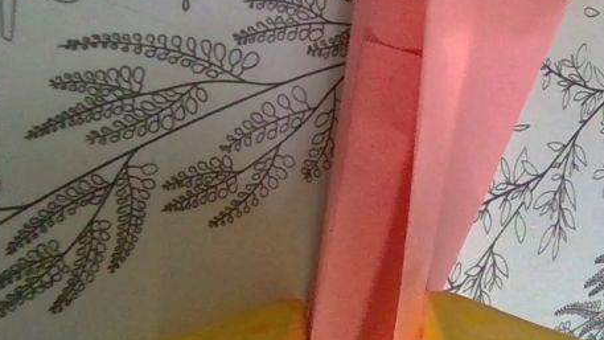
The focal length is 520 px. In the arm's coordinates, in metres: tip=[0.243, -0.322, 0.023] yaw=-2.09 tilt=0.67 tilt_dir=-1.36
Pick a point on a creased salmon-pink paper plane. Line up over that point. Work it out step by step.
Creased salmon-pink paper plane: at (456, 52)
Spot straight below the gripper: (355, 314)
Gap right in the image ~ 0.021 m
Gap up in the image ~ 0.049 m
Image right, in the arm's axes = (cos(yaw), sin(yaw)) = (cos(-2.09), sin(-2.09)) = (-0.496, -0.868)
Image up, in the arm's axes = (-sin(yaw), cos(yaw)) = (0.868, -0.496)
Move = gap right * image right + gap up * image up = 0.021 * (-0.496, -0.868) + 0.049 * (0.868, -0.496) = (0.032, -0.043) m
Goal = tip + move = (0.243, -0.322) + (0.032, -0.043) = (0.275, -0.365) m
Length of the move = sqrt(0.032**2 + (-0.043)**2) = 0.054 m
Lined up before the move (within 0.02 m)? 0.054 >= 0.02, so no
